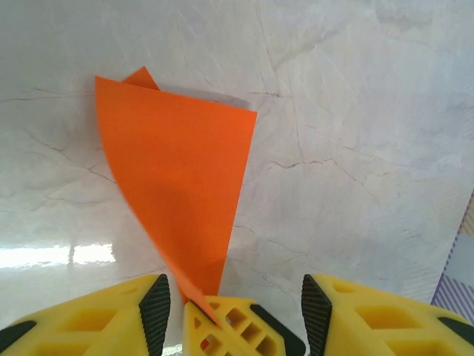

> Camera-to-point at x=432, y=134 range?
13.3 inches
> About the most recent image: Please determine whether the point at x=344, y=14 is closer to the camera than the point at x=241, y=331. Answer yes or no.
no
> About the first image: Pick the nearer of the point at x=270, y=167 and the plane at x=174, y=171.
the plane at x=174, y=171
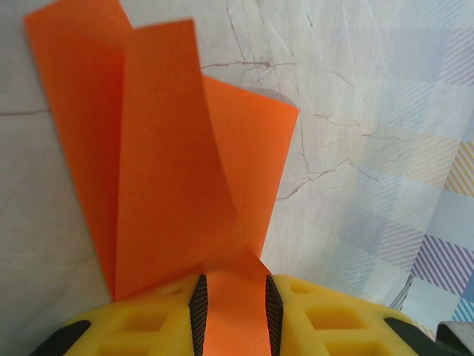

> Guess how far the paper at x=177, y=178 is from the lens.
2.9 inches
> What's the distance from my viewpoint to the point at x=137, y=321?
2.8 inches
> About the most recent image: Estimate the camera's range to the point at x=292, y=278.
3.3 inches
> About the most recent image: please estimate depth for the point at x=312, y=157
4.8 inches
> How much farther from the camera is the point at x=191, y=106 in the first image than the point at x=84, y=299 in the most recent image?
3.6 inches
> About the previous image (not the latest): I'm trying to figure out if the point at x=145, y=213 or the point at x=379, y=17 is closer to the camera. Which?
the point at x=145, y=213
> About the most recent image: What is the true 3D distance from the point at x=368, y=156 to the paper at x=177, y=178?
5.2 inches
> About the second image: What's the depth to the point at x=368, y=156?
6.6 inches
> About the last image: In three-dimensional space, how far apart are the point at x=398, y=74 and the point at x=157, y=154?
6.0 inches
